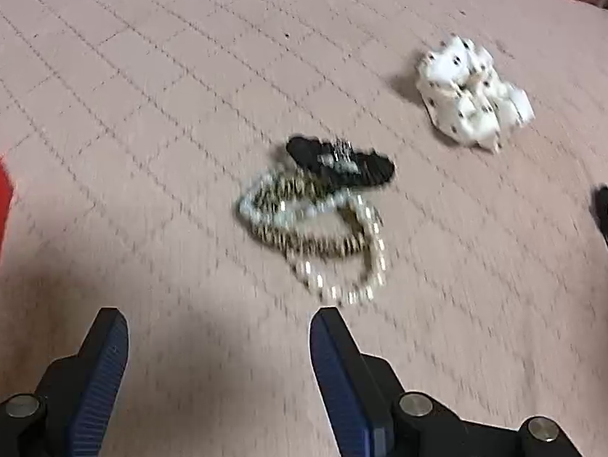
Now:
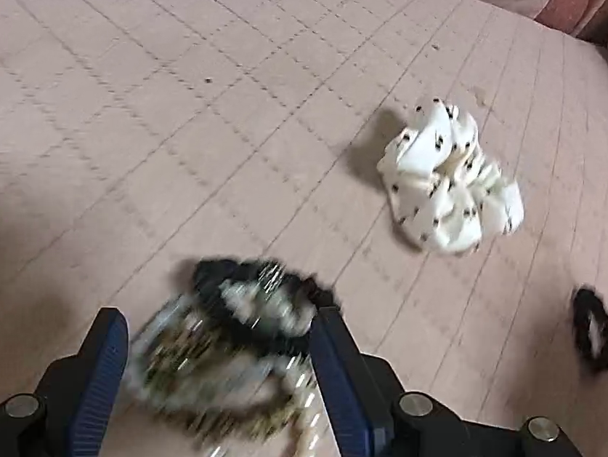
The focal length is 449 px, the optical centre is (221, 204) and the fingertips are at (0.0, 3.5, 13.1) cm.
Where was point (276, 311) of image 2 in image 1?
[348, 170]
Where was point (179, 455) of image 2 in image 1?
[280, 274]
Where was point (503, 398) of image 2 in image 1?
[539, 262]
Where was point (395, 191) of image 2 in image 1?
[431, 104]
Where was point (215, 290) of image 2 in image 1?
[302, 157]
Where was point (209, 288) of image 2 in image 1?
[298, 154]
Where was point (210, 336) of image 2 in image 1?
[300, 186]
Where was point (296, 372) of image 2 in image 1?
[363, 208]
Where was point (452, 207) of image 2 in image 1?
[474, 108]
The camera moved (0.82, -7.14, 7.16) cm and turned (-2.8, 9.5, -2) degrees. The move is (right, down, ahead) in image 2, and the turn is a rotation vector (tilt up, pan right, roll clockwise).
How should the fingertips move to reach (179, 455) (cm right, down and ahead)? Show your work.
Match in image 1: (280, 274)
Lens distortion: too large to triangulate
Depth ~ 15.0 cm
Right of the camera ~ -1.6 cm
Down from the camera ~ 9.5 cm
Offset = (right, down, depth) - fingertips = (-1.6, 9.5, 15.0) - (0.0, 3.5, 13.1) = (-1.6, 6.0, 1.9) cm
Between the fingers? no
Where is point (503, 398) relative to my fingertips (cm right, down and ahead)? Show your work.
Match in image 1: (539, 262)
Lens distortion: too large to triangulate
Depth ~ 18.3 cm
Right of the camera ~ 14.7 cm
Down from the camera ~ 10.1 cm
Offset = (right, down, depth) - fingertips = (14.7, 10.1, 18.3) - (0.0, 3.5, 13.1) = (14.7, 6.6, 5.2) cm
Between the fingers? no
